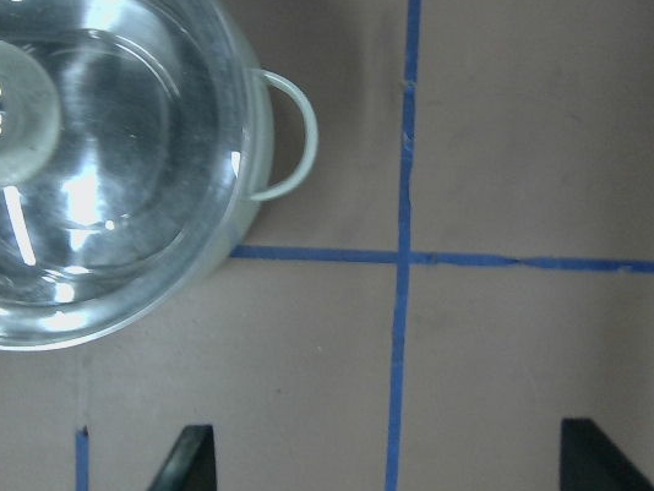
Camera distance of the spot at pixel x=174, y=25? 0.36m
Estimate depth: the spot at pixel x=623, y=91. 0.43m
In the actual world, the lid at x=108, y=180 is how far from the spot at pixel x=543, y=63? 0.33m
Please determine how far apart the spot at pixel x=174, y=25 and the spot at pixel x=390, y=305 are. 0.25m
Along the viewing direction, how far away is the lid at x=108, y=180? 0.39m
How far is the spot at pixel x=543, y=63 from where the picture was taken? 0.43m
